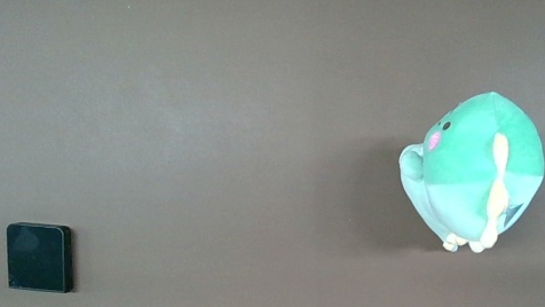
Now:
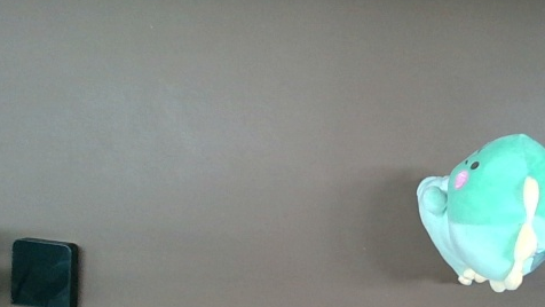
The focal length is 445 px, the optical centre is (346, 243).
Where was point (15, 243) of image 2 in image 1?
[9, 227]
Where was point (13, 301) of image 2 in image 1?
[10, 285]
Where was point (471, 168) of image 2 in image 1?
[443, 129]
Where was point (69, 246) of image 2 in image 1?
[61, 229]
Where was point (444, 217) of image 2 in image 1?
[422, 181]
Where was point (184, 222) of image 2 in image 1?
[172, 201]
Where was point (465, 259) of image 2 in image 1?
[443, 221]
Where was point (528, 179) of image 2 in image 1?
[498, 135]
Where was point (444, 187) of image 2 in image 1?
[421, 151]
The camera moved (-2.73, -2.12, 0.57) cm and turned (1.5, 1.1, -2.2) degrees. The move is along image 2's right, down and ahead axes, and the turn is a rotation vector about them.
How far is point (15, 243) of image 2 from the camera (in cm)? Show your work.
In image 1: (9, 227)
Lens distortion: small
Corrected for the turn = (9, 227) rotated by (-1.5, -1.1, 2.2) degrees = (-4, 225)
Shift in x = -4 − 15 = -19 px
Pixels from centre = -4 − 346 = -350 px
Depth = (focal length × move right − pixels from centre × move ahead) ÷ shift = (445 × (-2.73) − (-350) × 0.57) ÷ (-19) = (-1214.85 − (-199.5)) ÷ (-19) = -1015.35 ÷ (-19) = 53.4 cm
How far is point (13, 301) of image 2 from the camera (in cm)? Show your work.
In image 1: (10, 285)
Lens distortion: small
Corrected for the turn = (10, 285) rotated by (-1.5, -1.1, 2.2) degrees = (-6, 284)
Shift in x = -6 − 13 = -19 px
Pixels from centre = -6 − 346 = -352 px
Depth = (focal length × move right − pixels from centre × move ahead) ÷ shift = (445 × (-2.73) − (-352) × 0.57) ÷ (-19) = (-1214.85 − (-200.64)) ÷ (-19) = -1014.21 ÷ (-19) = 53.4 cm
